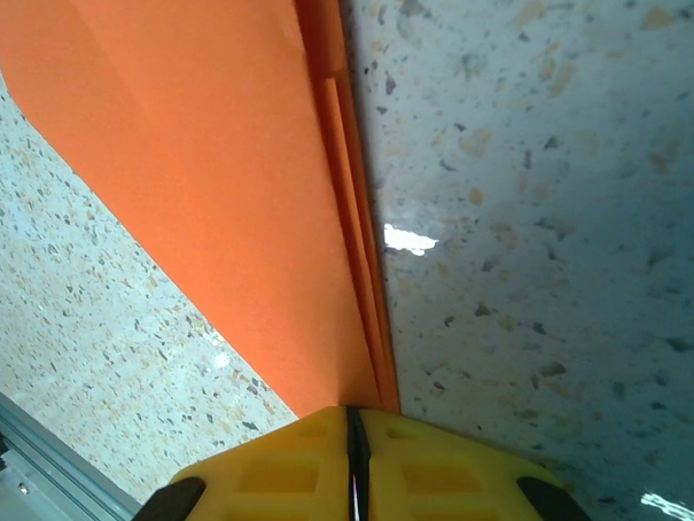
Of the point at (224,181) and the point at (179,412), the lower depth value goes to the point at (224,181).
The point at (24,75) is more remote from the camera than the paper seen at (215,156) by 2.5 centimetres.
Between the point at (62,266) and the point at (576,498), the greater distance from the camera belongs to the point at (62,266).
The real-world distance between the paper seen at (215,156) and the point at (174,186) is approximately 1.7 centimetres.
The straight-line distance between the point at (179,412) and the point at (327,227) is 9.9 centimetres.
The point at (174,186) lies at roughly 9.1 centimetres from the camera.
